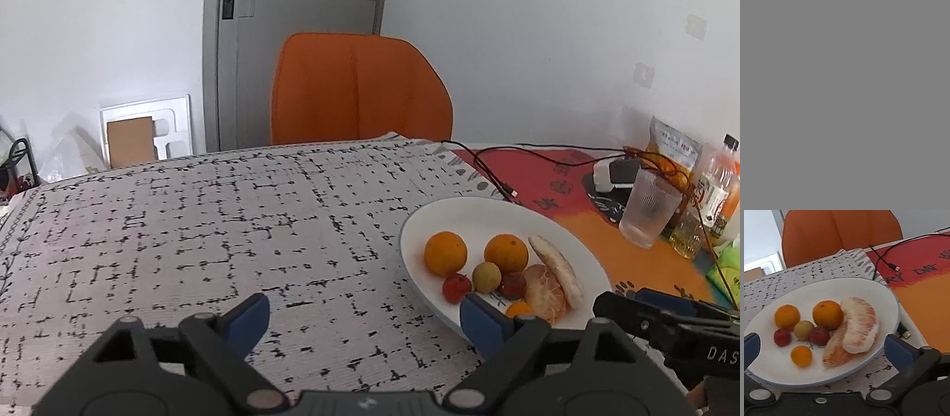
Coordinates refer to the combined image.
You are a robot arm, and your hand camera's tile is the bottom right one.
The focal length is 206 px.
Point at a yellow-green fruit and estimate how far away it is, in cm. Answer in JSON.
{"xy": [804, 330], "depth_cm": 26.4}
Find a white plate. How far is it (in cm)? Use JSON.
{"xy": [771, 316], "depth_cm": 31.2}
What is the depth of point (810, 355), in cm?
22.7
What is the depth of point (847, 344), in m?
0.206
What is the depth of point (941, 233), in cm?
51.3
